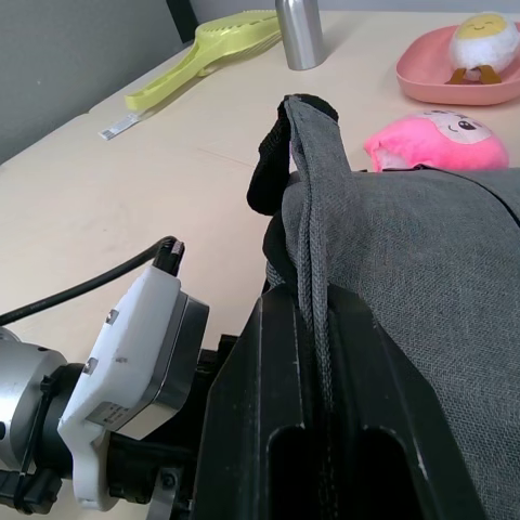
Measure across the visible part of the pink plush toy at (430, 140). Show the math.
True span: about 10.0 cm
Endpoints: (365, 142), (498, 139)
Span in the image = sqrt((498 - 365)^2 + (142 - 139)^2) = 133 px
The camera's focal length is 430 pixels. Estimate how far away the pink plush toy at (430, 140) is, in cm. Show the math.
Depth = focal length * true span / span in the image = 430 * 10.0 / 133 = 32.3 cm
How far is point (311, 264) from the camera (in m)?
0.08
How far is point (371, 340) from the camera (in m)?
0.07
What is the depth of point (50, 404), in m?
0.18
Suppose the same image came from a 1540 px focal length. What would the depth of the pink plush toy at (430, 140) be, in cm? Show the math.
Depth = focal length * true span / span in the image = 1540 * 10.0 / 133 = 115.8 cm
